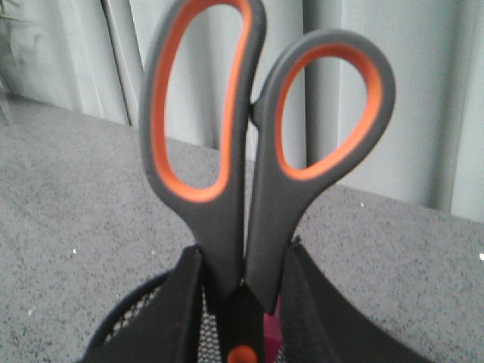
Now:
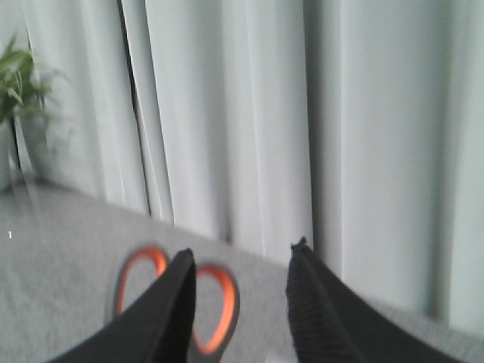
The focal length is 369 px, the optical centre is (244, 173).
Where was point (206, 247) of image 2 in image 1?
[191, 152]
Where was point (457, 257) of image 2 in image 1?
[467, 139]
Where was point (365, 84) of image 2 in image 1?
out of view
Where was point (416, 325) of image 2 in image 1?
[416, 214]
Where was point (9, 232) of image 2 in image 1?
out of view
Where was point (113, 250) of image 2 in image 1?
[90, 157]
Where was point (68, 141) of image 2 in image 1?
[34, 49]
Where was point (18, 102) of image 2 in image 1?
out of view
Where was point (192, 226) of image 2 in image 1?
[176, 133]
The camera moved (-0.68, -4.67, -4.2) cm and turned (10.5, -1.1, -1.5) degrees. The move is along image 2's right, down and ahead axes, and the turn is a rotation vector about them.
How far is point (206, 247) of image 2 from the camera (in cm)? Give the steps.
Match in image 1: (191, 152)
Lens distortion: small
With the camera's turn undone = (191, 152) rotated by (-10.5, 1.1, 1.5) degrees = (198, 219)
Disparity in y = 219 - 247 = -28 px
Pixels from centre = 219 - 173 = 46 px
Depth = (focal length × move down - pixels from centre × move ahead) / disparity = (369 × (-4.67) - 46 × (-4.2)) / (-28) = (-1723.23 - (-193.2)) / (-28) = -1530.03 / (-28) = 54.6 cm
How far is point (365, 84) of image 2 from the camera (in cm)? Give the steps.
Match in image 1: out of view, so can't triangulate
Estimated depth ≈ 36.6 cm
